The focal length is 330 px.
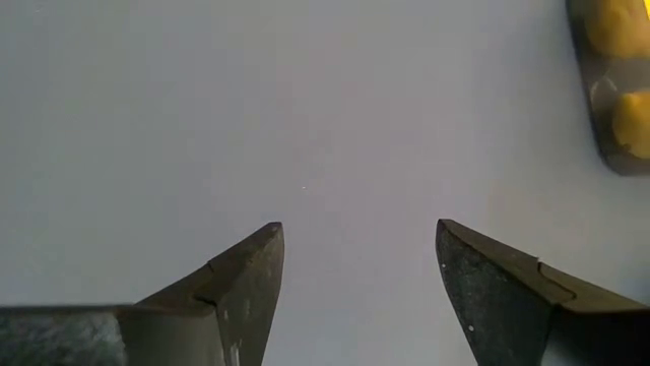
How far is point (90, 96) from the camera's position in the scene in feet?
0.720

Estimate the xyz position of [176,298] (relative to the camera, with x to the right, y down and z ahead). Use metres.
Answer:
(-0.028, 0.021, 0.061)

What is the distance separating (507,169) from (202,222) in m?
0.225

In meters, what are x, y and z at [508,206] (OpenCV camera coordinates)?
(0.137, 0.018, 0.244)

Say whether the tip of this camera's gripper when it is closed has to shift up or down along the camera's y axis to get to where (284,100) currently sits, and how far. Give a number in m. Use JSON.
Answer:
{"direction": "up", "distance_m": 0.078}

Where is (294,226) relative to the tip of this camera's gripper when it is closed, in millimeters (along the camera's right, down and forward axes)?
(-31, 10, 110)

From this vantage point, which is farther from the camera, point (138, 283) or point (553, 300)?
point (138, 283)

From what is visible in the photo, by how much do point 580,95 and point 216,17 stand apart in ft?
0.996

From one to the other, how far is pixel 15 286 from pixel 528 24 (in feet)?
1.379

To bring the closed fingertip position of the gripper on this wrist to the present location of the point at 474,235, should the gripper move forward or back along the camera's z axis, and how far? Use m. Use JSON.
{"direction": "back", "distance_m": 0.019}

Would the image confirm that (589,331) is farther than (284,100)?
No

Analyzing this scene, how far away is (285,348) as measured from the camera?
202 mm

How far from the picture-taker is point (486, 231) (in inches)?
9.35

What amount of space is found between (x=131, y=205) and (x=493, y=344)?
210 millimetres

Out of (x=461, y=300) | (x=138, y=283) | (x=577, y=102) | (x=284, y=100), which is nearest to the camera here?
(x=461, y=300)

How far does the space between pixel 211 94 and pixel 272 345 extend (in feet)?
0.563

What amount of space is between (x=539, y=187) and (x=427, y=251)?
0.107m

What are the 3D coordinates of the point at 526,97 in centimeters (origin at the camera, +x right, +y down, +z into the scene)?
(16.6, -7.1, 26.9)

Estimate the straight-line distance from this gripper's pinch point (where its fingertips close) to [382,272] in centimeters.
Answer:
12.2

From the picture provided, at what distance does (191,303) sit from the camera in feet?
0.191

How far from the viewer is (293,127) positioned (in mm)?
234

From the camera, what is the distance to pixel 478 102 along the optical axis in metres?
0.261

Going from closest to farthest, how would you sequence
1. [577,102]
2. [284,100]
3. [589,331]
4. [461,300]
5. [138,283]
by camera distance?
[589,331]
[461,300]
[138,283]
[284,100]
[577,102]

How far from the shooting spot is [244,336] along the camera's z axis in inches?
2.82

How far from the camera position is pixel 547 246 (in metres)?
0.242

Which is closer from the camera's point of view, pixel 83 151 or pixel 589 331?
pixel 589 331

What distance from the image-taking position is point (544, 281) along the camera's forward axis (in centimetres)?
6.4
